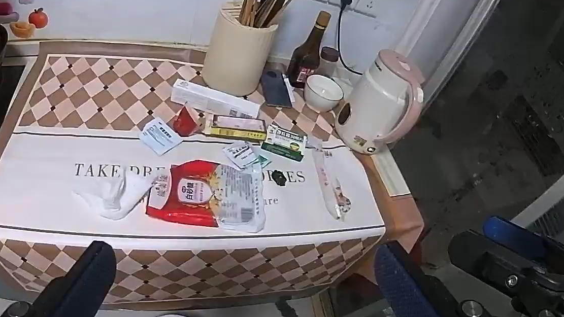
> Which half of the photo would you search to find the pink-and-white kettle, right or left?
Right.
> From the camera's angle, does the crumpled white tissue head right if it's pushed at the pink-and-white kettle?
Yes.
